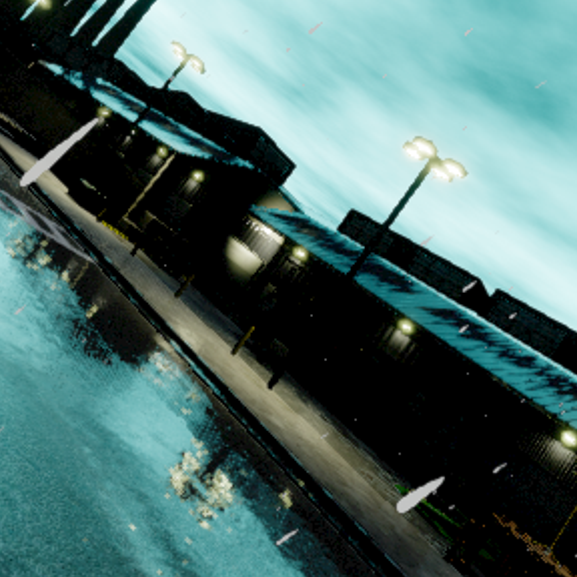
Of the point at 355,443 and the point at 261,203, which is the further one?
the point at 261,203

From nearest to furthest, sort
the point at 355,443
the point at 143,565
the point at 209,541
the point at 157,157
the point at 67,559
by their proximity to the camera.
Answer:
the point at 67,559 < the point at 143,565 < the point at 209,541 < the point at 355,443 < the point at 157,157

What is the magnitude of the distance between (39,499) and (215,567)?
106 inches

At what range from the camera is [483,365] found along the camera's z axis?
29080mm

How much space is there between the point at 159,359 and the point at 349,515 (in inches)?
215

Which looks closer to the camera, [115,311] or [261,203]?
[115,311]

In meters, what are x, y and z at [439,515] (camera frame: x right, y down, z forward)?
(4.78, 7.01, 23.23)

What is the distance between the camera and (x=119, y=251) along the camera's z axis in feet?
87.6

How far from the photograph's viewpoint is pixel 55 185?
31.8 m

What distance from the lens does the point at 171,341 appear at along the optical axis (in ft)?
61.9

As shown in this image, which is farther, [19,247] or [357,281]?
[357,281]

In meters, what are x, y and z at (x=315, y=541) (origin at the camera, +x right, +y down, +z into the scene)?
(0.42, 4.32, 12.70)

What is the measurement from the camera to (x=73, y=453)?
8363 millimetres

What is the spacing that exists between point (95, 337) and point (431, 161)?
13.8 m

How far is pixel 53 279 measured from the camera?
50.4 ft

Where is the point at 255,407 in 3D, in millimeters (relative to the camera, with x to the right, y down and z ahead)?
(-946, 2984, 18102)

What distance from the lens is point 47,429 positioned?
27.5ft

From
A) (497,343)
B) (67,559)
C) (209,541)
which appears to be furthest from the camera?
(497,343)

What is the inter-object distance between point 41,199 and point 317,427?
13823 millimetres

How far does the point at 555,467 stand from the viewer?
105ft

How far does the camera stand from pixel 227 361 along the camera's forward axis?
21563mm

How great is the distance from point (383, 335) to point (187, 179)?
1654cm

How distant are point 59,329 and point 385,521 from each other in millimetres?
9573
